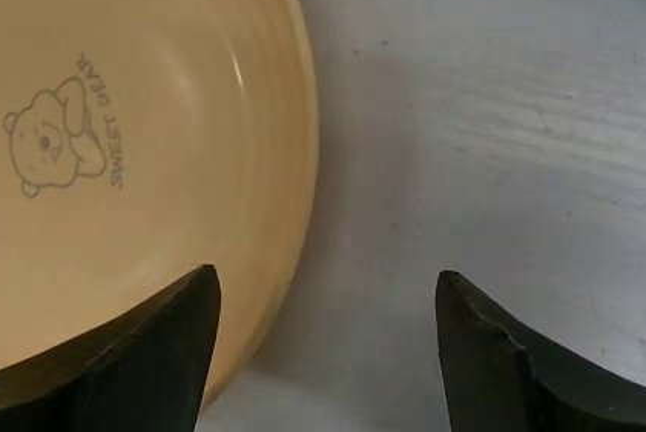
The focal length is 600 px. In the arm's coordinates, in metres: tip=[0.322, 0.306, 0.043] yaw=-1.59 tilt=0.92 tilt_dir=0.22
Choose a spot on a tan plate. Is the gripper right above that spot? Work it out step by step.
Tan plate: pixel (91, 103)
Spot straight below the gripper: (358, 277)
Error right in the image: about -0.092 m
Error up in the image: about 0.054 m
Image right, in the arm's axes = (cos(yaw), sin(yaw)) = (cos(-1.59), sin(-1.59)) = (-0.019, -1.000)
Image up, in the arm's axes = (-sin(yaw), cos(yaw)) = (1.000, -0.019)
Move = error right * image right + error up * image up = -0.092 * (-0.019, -1.000) + 0.054 * (1.000, -0.019) = (0.056, 0.091) m
New position = tip + move = (0.322, 0.306) + (0.056, 0.091) = (0.378, 0.397) m
Length of the move = sqrt(0.056^2 + 0.091^2) = 0.107 m
Lined up (within 0.02 m)? 0.107 >= 0.02, so no
